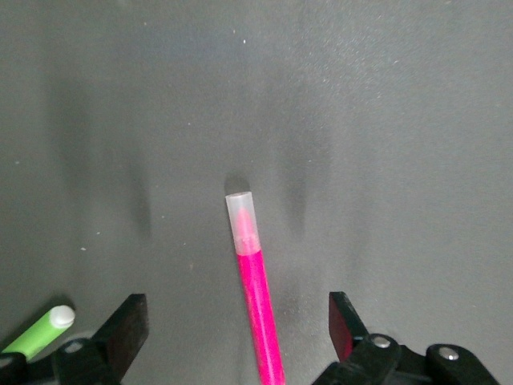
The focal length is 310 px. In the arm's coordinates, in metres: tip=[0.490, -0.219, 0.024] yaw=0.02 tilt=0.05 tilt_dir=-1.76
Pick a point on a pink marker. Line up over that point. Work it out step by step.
Pink marker: at (256, 297)
Going straight down, the gripper lands at: (242, 292)
Offset right in the picture: about 0.009 m
Offset up in the picture: about -0.003 m
Picture right, in the arm's axes = (cos(yaw), sin(yaw)) = (cos(0.02), sin(0.02)) = (1.000, 0.020)
Picture up, in the arm's axes = (-sin(yaw), cos(yaw)) = (-0.020, 1.000)
Move = offset right * picture right + offset up * picture up = 0.009 * (1.000, 0.020) + (-0.003) * (-0.020, 1.000) = (0.009, -0.003) m
Target = tip + move = (0.490, -0.219) + (0.009, -0.003) = (0.499, -0.222) m
Length of the move = sqrt(0.009^2 + (-0.003)^2) = 0.009 m
Lined up before moving (within 0.02 m)? 0.009 < 0.02, so yes
